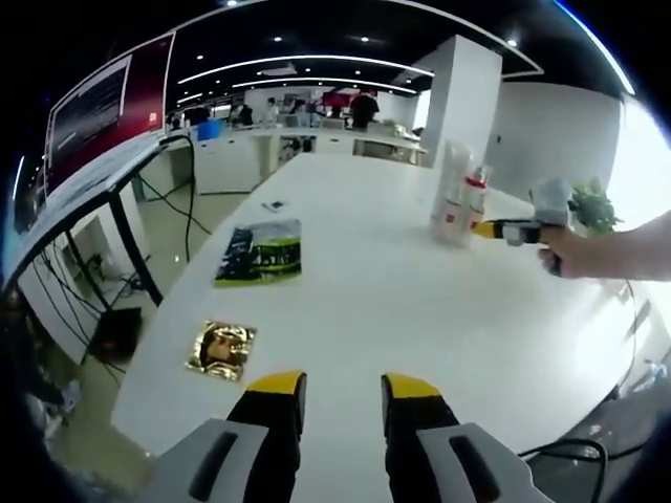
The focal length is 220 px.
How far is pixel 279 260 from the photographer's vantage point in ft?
0.968

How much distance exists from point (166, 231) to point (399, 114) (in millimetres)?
5411

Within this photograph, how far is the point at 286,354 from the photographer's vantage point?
194mm

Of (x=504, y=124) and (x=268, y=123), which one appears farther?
(x=268, y=123)

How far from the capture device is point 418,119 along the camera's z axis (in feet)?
13.599

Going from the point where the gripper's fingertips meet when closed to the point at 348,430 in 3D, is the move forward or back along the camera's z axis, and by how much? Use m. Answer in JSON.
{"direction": "forward", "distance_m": 0.021}

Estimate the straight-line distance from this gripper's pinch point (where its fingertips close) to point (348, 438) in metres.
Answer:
0.081

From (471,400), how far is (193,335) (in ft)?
0.958

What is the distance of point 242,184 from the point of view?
7.938 ft

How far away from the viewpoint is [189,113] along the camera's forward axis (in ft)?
9.382

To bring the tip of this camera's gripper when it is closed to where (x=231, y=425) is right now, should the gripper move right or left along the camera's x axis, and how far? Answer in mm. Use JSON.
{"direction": "left", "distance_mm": 38}

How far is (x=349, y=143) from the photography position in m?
2.021

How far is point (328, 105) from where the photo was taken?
12.069ft

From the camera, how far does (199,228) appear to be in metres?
1.771

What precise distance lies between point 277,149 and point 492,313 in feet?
11.429

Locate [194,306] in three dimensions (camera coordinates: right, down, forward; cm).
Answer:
(-18.1, 3.9, 21.8)

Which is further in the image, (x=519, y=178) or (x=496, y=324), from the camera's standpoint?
(x=519, y=178)

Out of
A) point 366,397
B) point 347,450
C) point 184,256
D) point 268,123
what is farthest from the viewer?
point 268,123

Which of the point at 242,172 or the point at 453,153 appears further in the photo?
the point at 242,172

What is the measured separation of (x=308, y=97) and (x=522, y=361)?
5.931 m

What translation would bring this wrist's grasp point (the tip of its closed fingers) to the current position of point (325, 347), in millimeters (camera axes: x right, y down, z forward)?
(-17, 21, 81)

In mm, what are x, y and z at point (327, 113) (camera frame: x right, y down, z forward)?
(-376, -3317, 3709)

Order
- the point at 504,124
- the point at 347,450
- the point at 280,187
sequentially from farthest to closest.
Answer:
the point at 504,124, the point at 280,187, the point at 347,450

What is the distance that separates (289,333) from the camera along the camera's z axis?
21.3 centimetres

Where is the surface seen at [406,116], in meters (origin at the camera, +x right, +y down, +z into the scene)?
(1.498, -3.888, 4.334)

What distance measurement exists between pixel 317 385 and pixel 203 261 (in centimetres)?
24.4

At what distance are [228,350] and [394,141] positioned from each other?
2648 mm
